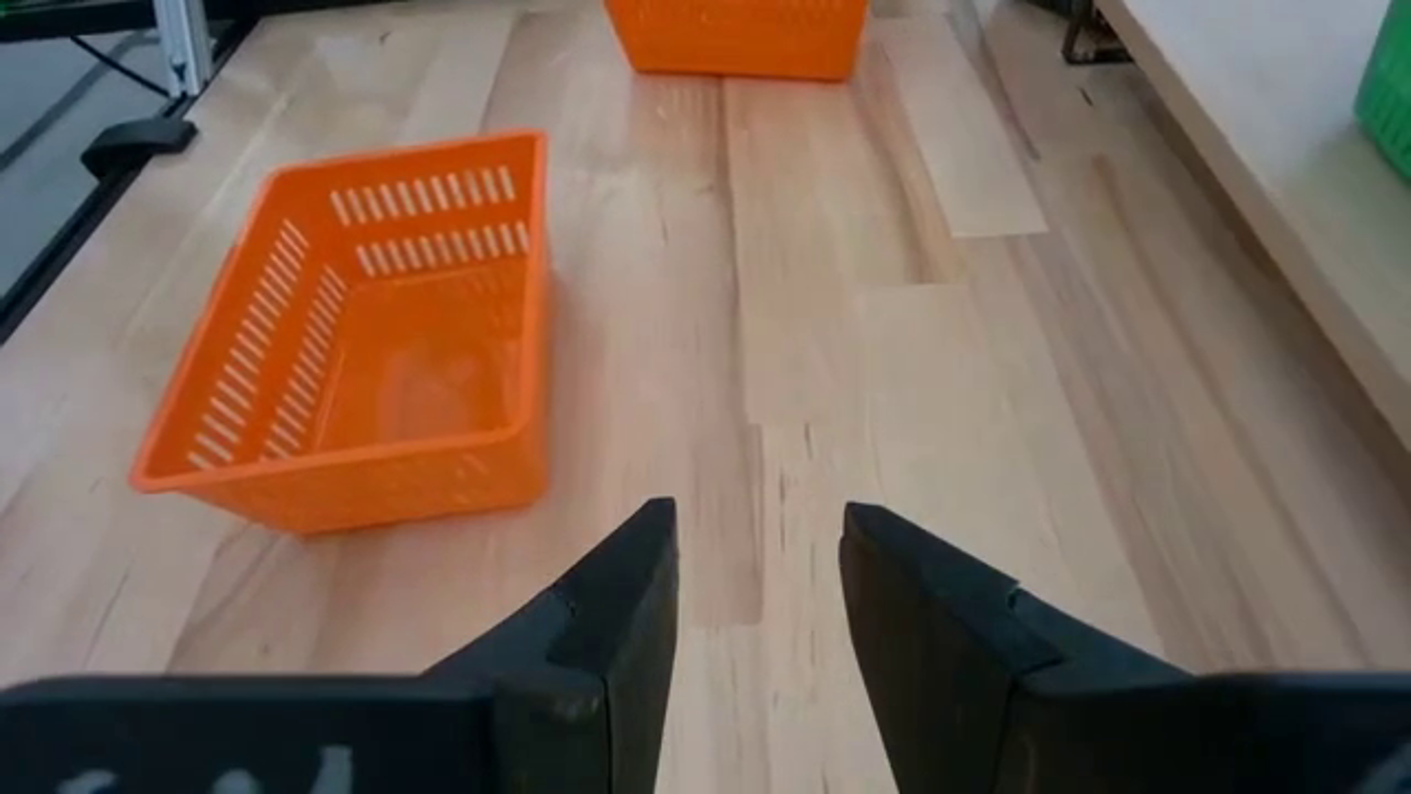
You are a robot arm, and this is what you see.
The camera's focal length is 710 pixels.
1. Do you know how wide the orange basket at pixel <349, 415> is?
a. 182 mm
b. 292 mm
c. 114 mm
c
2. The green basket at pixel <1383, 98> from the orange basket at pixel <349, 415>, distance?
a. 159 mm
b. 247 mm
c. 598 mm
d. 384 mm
d
